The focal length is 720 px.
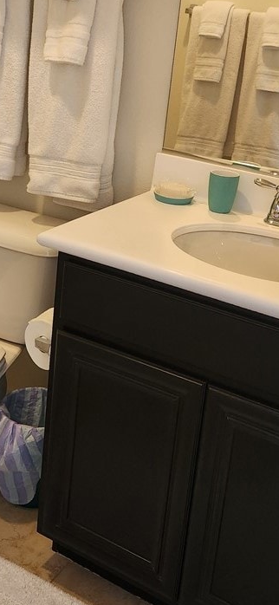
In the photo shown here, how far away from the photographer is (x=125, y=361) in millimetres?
1448

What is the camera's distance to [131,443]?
152 cm

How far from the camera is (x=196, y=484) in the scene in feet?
4.81

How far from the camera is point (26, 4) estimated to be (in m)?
1.75

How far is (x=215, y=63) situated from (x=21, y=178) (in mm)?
695

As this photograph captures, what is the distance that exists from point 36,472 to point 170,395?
580 millimetres

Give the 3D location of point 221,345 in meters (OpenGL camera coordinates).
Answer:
(0.15, -0.08, -1.33)

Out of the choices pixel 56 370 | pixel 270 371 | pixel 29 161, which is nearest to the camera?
pixel 270 371

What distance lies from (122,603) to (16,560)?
275 mm

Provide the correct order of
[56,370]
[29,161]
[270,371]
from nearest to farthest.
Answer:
[270,371] < [56,370] < [29,161]

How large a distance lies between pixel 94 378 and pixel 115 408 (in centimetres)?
7

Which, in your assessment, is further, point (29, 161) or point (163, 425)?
point (29, 161)

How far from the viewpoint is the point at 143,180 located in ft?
6.14

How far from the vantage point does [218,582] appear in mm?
1503

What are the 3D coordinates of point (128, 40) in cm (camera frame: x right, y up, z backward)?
(-3, 66, -175)

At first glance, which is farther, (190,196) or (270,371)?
(190,196)

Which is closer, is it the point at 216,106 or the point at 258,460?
the point at 258,460

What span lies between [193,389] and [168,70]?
0.80 metres

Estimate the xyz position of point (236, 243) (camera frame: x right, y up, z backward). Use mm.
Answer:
(216, 134, -1622)

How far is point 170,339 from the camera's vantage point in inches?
54.4

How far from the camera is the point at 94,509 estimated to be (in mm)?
1626

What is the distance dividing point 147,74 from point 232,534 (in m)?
1.07

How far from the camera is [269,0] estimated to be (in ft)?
5.02
